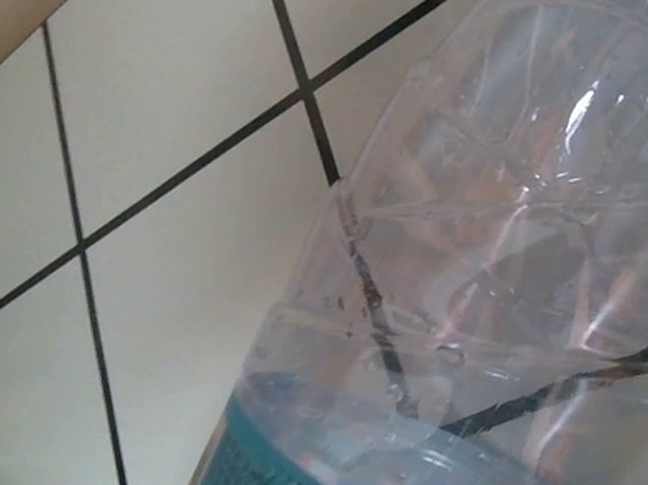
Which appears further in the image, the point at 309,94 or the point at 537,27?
the point at 309,94

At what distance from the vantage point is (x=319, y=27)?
18.5 cm

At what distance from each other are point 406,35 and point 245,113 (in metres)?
0.054

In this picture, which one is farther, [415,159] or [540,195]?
[415,159]

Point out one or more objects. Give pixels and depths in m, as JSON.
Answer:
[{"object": "blue-labelled bottle", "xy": [529, 305], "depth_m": 0.126}]

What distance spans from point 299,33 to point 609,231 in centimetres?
10.7

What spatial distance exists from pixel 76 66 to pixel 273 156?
10.6 cm

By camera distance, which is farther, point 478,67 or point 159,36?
point 159,36

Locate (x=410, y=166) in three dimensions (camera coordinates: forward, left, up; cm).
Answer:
(15.3, -2.1, 1.8)

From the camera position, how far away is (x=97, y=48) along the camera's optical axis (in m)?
0.244

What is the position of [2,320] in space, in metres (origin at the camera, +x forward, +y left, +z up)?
(0.247, 0.116, -0.029)

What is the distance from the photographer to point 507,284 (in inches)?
5.10

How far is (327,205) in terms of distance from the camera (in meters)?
0.170

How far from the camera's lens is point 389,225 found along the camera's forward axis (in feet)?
0.496

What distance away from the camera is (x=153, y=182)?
0.213m

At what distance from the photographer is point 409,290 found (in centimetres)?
14.3

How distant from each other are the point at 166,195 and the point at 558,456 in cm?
14.2

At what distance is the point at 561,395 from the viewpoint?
0.379 ft
